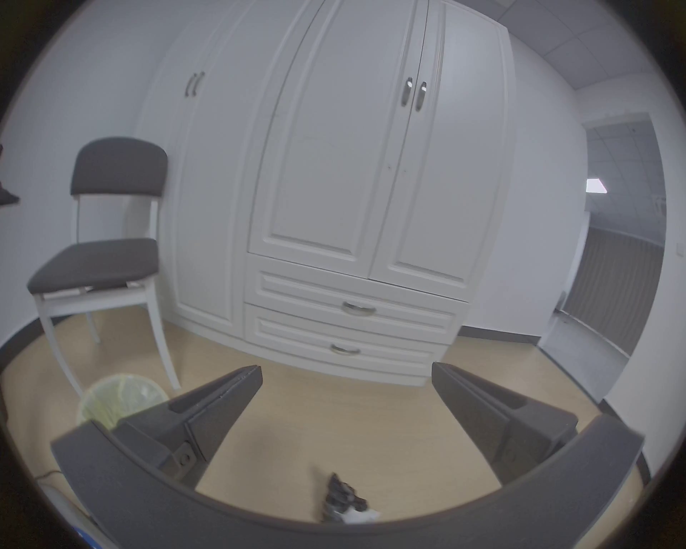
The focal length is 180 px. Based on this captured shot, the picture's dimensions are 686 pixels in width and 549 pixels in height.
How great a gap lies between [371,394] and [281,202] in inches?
30.26

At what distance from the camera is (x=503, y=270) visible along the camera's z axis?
110.3 centimetres

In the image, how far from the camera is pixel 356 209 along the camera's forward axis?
51.8 centimetres

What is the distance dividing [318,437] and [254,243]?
2.105 feet

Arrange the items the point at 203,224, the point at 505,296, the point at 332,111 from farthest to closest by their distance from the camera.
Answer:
the point at 505,296 > the point at 203,224 > the point at 332,111

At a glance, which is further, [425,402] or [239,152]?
[425,402]

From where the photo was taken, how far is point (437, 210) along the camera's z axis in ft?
1.665

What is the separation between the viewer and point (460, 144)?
44.0cm

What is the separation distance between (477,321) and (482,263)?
993mm

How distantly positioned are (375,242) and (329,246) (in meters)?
0.136

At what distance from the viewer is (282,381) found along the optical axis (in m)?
0.628

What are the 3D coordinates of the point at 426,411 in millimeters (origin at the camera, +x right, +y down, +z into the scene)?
(339, 551, 604)

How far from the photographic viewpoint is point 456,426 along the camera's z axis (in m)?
0.532

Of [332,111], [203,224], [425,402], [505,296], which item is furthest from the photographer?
[505,296]

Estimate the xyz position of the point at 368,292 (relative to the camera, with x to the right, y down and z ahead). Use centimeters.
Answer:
(8.3, 5.4, 58.4)

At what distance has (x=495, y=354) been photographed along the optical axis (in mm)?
1089

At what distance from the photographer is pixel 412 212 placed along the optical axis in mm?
513

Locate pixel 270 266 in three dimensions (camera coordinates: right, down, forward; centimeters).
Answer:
(-23.3, -2.7, 57.3)

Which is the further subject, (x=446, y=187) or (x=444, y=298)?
(x=444, y=298)

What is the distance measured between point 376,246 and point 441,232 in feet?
0.684

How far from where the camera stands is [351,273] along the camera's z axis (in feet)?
1.880

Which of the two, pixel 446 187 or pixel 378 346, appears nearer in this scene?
pixel 446 187

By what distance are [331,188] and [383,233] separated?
0.662 feet
